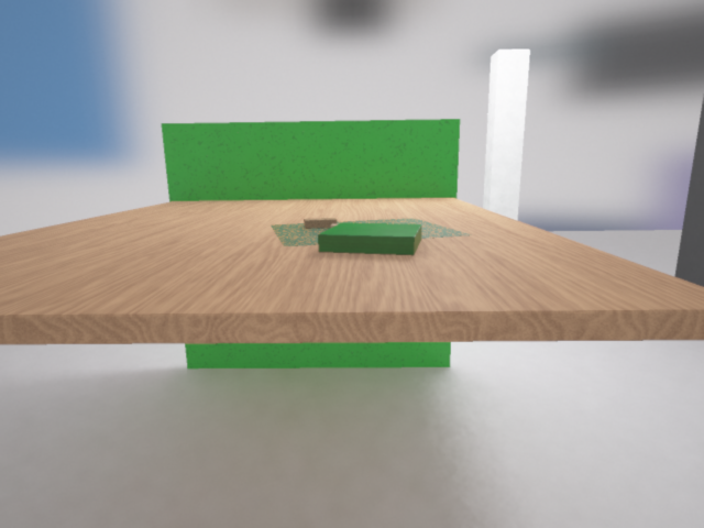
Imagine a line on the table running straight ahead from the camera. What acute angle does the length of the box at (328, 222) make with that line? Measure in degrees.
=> 79
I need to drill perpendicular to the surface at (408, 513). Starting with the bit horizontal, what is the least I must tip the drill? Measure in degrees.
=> 90
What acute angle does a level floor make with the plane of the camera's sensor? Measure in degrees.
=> 77
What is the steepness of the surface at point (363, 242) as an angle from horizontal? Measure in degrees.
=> 90
